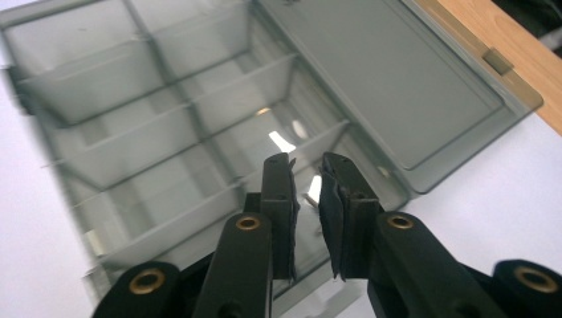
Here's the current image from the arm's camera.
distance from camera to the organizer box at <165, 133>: 149 mm
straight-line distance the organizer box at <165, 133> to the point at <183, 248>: 62 mm
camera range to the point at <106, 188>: 161 mm
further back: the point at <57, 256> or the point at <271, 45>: the point at <271, 45>
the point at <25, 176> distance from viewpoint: 162 mm
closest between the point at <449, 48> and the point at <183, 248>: the point at <183, 248>
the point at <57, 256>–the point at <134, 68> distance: 109 mm
